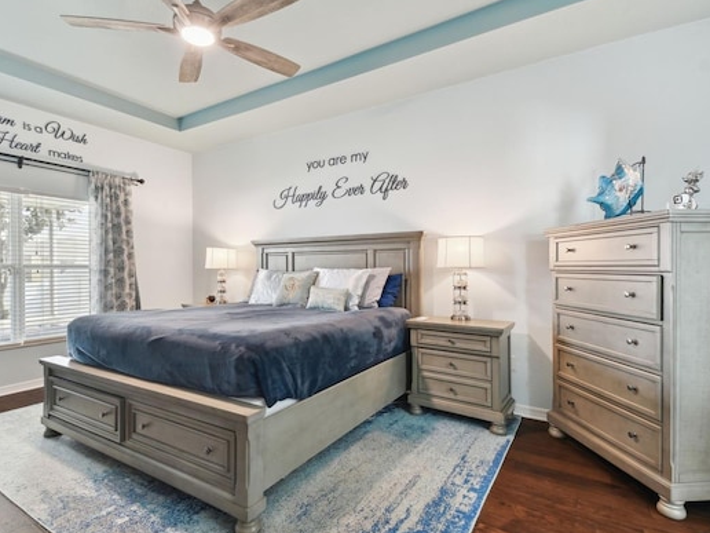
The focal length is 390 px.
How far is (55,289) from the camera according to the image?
12.6ft

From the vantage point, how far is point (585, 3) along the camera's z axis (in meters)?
2.39

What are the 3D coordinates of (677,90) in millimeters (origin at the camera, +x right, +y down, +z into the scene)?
(2109, -1161, 2685)

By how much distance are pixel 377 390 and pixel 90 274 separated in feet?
11.4

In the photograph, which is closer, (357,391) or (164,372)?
(164,372)

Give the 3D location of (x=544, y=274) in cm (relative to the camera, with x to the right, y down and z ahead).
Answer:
(145, 6, 309)

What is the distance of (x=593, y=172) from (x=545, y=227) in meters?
0.49

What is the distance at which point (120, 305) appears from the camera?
4.18 m

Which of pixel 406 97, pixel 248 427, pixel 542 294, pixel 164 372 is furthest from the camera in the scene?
pixel 406 97

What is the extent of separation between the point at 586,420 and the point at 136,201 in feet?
16.1

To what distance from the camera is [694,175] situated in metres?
2.13

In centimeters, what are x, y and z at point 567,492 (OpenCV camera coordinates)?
(109, 116, 210)

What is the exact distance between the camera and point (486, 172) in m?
3.32

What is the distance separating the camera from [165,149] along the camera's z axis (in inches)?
194

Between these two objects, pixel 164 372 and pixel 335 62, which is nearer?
pixel 164 372

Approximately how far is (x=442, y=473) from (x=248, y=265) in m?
3.35

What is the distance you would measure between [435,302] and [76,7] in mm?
3517

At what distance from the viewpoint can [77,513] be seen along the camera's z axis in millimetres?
1774

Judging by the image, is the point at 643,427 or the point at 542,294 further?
the point at 542,294

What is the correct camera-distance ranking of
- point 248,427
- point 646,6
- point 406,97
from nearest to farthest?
point 248,427 < point 646,6 < point 406,97

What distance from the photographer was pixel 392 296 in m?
3.46

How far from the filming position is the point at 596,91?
115 inches

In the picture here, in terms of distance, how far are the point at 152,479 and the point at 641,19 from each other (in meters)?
4.09
